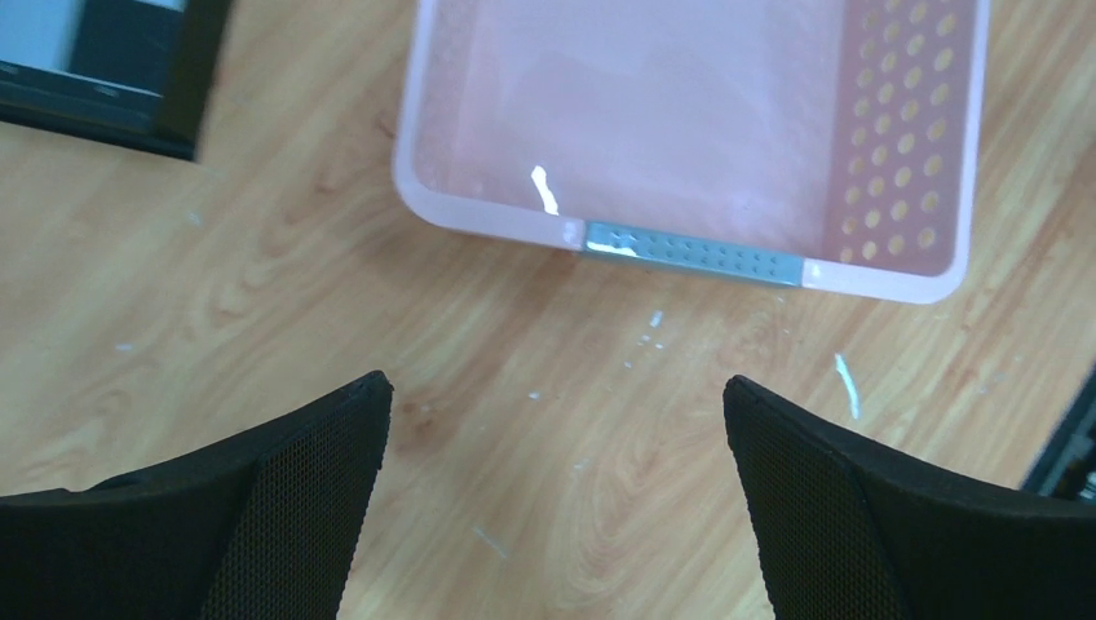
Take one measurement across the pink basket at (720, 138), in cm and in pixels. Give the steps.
Actual size ≈ 20.9 cm
Opposite edges: (404, 103), (976, 153)
Size in pixels = √((976 − 404)² + (153 − 103)²) = 574 px
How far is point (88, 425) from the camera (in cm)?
24.0
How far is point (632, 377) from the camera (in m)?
0.272
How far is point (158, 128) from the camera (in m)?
0.222
